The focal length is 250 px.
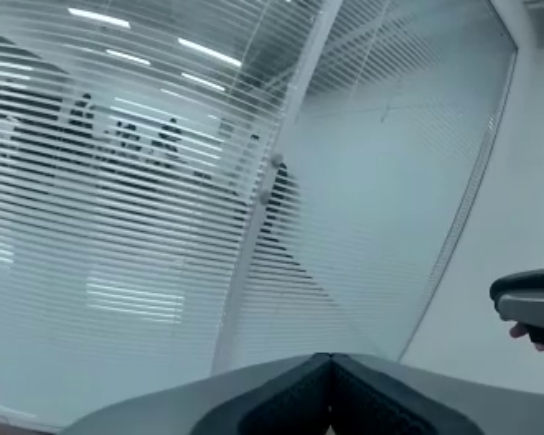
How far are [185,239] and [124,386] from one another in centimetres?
63.5

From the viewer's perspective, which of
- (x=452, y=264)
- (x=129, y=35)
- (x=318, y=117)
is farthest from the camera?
(x=452, y=264)

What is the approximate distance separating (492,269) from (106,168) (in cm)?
167.9

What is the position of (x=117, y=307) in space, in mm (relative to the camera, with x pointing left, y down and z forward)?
(489, 268, 718)

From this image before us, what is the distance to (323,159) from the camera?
824 mm

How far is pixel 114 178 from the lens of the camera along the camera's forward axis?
0.64m

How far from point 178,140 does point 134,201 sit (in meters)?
0.20

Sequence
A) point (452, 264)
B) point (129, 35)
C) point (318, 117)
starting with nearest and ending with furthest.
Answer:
point (129, 35), point (318, 117), point (452, 264)

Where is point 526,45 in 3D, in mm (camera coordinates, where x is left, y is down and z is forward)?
(-1494, -1141, 870)

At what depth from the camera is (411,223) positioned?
40.53 inches

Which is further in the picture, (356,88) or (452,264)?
(452,264)

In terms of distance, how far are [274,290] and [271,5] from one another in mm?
932

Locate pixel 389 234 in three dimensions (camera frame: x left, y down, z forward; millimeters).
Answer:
(-514, 74, 1006)

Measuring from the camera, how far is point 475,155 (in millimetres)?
1063

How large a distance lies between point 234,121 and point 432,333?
1.49m

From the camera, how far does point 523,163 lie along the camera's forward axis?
0.90m

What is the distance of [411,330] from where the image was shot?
4.247ft

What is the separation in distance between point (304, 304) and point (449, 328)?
0.92m

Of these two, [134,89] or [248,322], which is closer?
[134,89]

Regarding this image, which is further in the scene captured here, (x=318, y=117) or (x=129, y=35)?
(x=318, y=117)

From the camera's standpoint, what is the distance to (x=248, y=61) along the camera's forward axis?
66.1 centimetres

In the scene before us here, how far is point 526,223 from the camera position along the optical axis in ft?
2.81

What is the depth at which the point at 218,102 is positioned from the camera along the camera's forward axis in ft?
2.21
